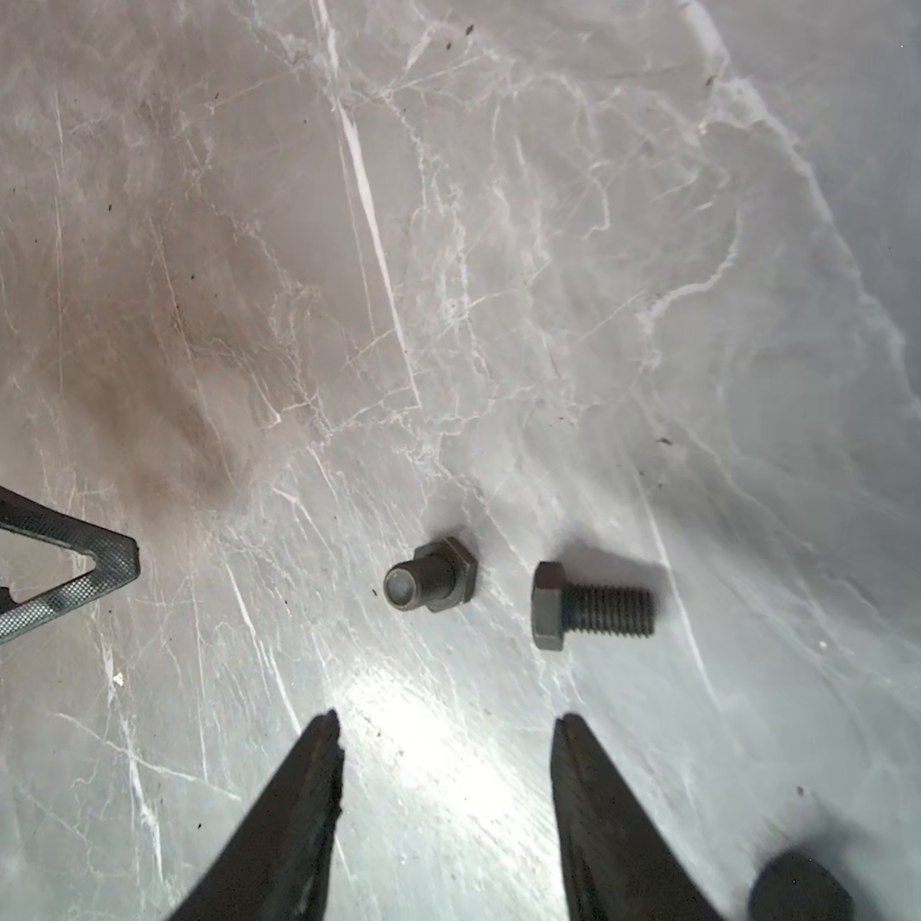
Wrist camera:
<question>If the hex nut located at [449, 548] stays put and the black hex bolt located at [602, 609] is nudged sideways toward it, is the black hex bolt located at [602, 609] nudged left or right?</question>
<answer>left</answer>
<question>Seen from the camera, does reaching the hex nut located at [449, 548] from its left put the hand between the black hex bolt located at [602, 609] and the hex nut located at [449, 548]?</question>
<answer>no</answer>
